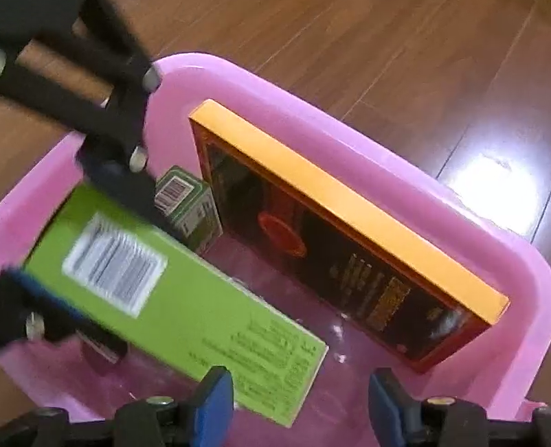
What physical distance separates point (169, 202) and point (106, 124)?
142 millimetres

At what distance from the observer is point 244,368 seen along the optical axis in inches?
7.16

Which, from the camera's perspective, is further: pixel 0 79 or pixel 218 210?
pixel 218 210

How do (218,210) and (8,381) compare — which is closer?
(218,210)

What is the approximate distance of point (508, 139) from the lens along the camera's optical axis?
65.0cm

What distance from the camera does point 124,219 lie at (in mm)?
170

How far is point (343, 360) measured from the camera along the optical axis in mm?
304

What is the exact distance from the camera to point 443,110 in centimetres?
67.2

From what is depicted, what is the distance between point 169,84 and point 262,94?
49mm

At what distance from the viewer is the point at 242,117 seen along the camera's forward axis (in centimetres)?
25.5

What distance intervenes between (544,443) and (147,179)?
0.143m

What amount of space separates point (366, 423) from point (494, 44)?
693 millimetres

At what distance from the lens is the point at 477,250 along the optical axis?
0.711 feet

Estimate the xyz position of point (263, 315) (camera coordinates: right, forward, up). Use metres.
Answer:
(-0.005, 0.186, -0.034)

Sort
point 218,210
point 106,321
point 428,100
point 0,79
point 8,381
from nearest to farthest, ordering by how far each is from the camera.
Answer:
point 0,79, point 106,321, point 218,210, point 8,381, point 428,100

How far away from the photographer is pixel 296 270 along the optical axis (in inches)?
12.15

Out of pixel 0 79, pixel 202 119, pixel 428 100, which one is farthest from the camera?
pixel 428 100

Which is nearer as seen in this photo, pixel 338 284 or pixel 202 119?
pixel 202 119

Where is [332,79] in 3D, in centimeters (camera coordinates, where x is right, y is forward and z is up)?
(7.9, 69.8, 20.3)

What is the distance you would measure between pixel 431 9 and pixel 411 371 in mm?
694

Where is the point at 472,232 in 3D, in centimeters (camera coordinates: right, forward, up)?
(8.8, 21.6, -0.3)

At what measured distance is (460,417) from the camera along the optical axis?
0.083 m

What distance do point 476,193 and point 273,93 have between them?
0.438 metres
